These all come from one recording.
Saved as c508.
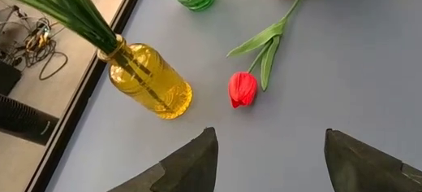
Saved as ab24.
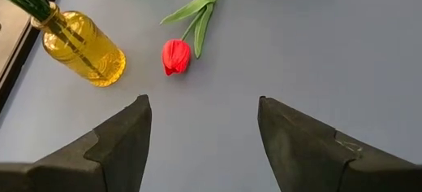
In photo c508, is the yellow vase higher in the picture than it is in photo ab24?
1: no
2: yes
1: no
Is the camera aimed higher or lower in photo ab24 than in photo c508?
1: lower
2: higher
1: lower
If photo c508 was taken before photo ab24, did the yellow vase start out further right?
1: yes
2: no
1: yes
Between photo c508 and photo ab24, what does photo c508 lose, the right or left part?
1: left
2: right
2: right
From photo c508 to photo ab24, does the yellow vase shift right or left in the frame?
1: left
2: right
1: left
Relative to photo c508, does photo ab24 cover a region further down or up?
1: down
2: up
1: down
